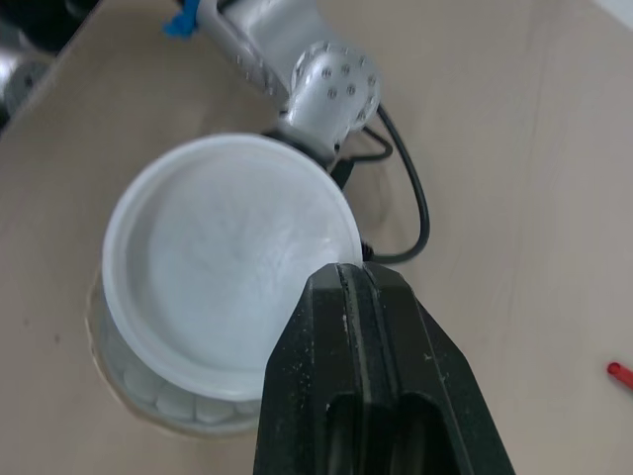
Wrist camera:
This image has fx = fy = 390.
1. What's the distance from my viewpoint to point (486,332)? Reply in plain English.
The depth is 31.1 cm.
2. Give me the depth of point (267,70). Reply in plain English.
I'd estimate 22.7 cm.
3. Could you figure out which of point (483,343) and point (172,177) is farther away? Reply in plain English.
Looks like point (483,343).
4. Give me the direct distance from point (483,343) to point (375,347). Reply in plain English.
Around 28.2 cm, point to point.
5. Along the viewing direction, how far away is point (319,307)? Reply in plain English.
Roughly 6.9 cm from the viewpoint.
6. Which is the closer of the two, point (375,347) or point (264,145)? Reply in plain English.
Point (375,347) sits closer.
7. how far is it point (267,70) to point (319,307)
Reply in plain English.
roughly 19.5 cm
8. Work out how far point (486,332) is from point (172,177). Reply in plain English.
Just about 29.0 cm.
